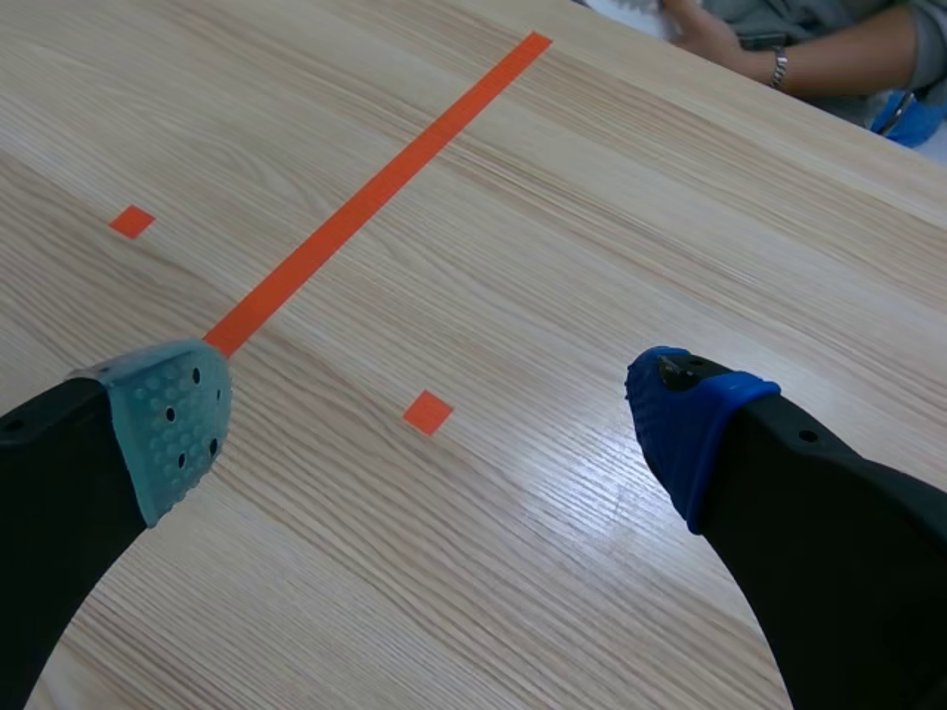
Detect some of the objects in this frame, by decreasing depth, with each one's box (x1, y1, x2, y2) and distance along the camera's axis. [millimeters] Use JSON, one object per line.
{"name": "orange tape square", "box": [109, 206, 155, 240], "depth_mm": 349}
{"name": "orange tape strip", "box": [204, 33, 552, 356], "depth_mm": 319}
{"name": "orange tape square", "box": [402, 390, 453, 436], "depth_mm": 311}

